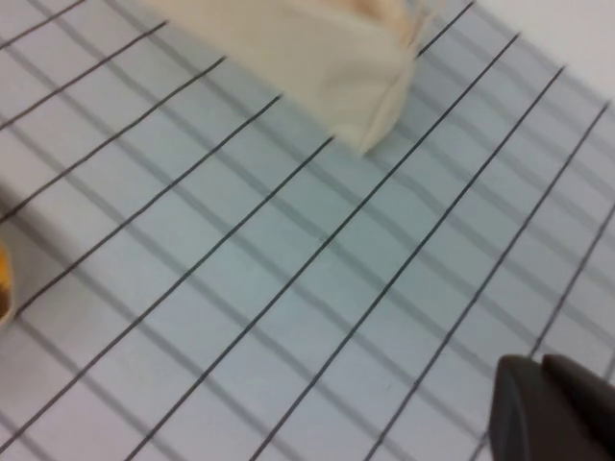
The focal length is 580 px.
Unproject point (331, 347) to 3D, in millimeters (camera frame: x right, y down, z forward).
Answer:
(15, 62, 344)

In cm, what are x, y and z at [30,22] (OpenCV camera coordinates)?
(-18.4, -14.7, 39.2)

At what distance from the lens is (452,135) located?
1.463 feet

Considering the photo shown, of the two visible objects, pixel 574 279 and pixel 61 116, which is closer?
pixel 61 116

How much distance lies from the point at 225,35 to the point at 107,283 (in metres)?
0.192

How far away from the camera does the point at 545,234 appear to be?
42.2cm

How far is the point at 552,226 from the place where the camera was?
428mm

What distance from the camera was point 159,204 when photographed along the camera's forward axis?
0.357 m

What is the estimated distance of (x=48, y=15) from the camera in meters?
0.398

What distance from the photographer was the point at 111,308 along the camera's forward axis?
0.321m

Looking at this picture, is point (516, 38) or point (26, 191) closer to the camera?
point (26, 191)

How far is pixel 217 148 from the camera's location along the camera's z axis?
0.386 m

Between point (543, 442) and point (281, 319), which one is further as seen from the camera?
point (281, 319)

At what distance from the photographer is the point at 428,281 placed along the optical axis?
0.382 m

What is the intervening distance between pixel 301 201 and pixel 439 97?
0.160 m

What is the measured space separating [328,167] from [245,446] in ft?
0.624

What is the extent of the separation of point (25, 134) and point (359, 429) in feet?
0.865

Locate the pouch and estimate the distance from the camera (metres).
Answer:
[307,47], 0.371 metres
